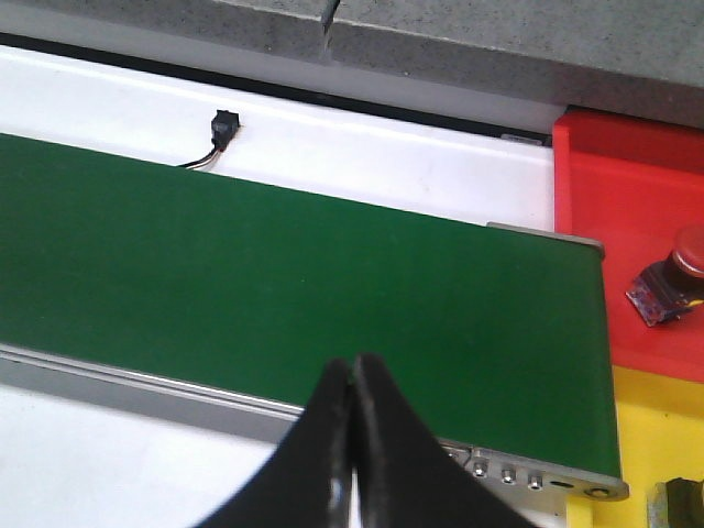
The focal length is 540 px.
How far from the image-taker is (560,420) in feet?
0.949

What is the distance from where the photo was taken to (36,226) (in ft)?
1.125

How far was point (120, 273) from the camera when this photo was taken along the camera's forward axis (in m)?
0.327

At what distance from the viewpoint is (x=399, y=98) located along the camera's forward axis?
529 mm

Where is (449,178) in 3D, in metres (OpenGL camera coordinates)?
(0.090, 0.065, -0.484)

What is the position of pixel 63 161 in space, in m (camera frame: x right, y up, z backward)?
(-0.196, 0.062, -0.375)

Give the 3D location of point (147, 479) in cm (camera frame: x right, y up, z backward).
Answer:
(-12.0, -13.6, -32.6)

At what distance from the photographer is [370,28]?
0.452 metres

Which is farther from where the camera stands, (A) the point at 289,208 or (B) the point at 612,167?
(B) the point at 612,167

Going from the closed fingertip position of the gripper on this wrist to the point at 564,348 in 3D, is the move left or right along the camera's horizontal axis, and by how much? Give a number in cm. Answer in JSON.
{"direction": "right", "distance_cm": 12.2}

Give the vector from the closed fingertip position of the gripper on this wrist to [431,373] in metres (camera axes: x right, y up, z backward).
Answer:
(0.043, -0.036, -0.184)

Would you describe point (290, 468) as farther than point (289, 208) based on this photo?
No

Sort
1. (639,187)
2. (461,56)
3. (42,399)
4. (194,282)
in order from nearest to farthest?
(194,282), (42,399), (461,56), (639,187)

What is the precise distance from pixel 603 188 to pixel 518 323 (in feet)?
0.759

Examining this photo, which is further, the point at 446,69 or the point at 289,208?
the point at 446,69

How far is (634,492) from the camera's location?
1.104 ft

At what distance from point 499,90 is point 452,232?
17.9cm

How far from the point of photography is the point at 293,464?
74 millimetres

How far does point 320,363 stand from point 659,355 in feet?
0.837

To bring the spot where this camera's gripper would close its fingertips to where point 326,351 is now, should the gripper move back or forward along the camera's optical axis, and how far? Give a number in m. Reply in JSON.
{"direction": "forward", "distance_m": 0.188}

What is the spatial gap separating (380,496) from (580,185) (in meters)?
0.477

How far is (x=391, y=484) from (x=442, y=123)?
0.503 m

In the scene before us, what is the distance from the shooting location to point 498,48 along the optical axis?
1.454 ft

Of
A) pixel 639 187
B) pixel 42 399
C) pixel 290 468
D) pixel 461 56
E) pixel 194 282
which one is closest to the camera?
pixel 290 468

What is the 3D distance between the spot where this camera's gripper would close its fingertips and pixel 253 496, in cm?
5.2

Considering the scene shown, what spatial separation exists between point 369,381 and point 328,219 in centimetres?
26.6

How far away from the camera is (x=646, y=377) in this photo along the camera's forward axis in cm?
35.2
